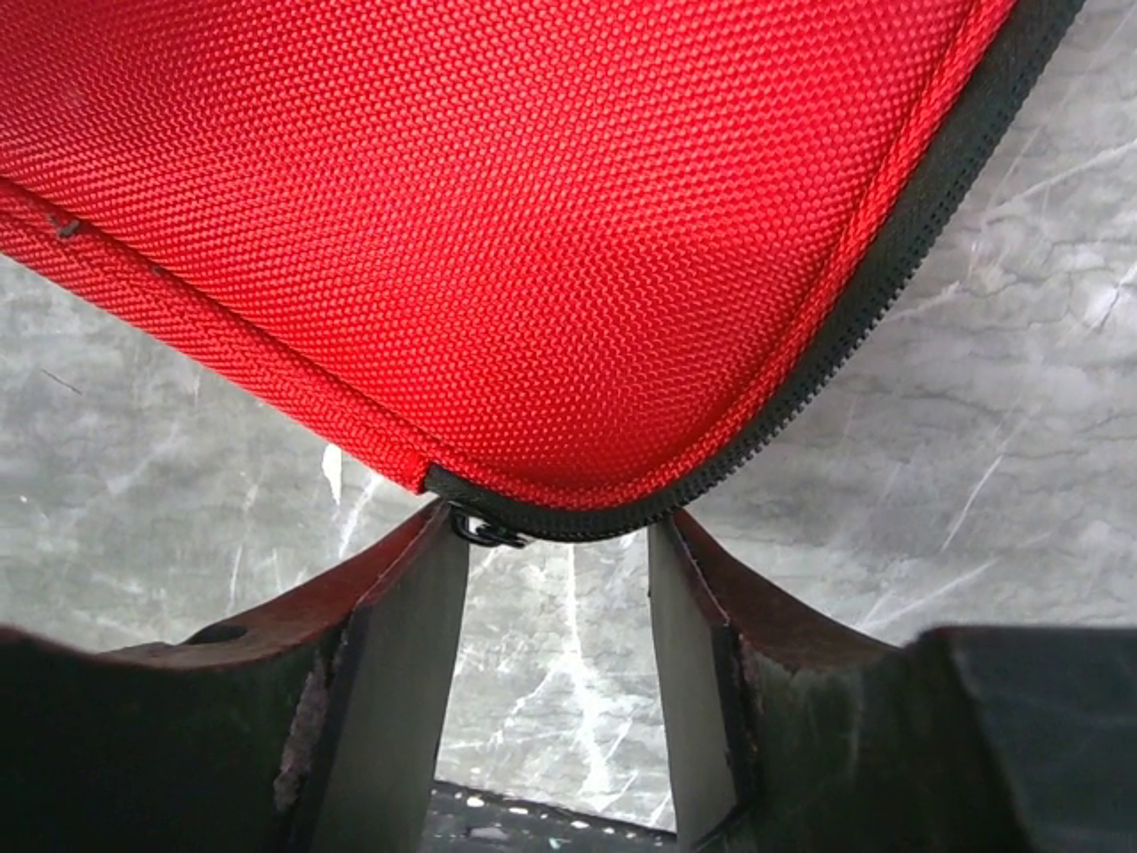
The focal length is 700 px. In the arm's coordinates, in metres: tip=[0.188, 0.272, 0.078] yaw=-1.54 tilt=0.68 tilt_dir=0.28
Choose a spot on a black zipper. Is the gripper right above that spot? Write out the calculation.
Black zipper: at (1020, 52)
Going straight down, the gripper lands at: (557, 509)
Gap right in the image ~ 0.071 m
Gap up in the image ~ 0.079 m
Image right, in the arm's axes = (cos(yaw), sin(yaw)) = (cos(-1.54), sin(-1.54)) = (0.031, -1.000)
Image up, in the arm's axes = (-sin(yaw), cos(yaw)) = (1.000, 0.031)
Move = gap right * image right + gap up * image up = 0.071 * (0.031, -1.000) + 0.079 * (1.000, 0.031) = (0.081, -0.069) m
Target = tip + move = (0.188, 0.272) + (0.081, -0.069) = (0.269, 0.203) m
Distance to move = sqrt(0.081**2 + (-0.069)**2) = 0.106 m
Lined up (within 0.02 m)? 0.106 >= 0.02, so no
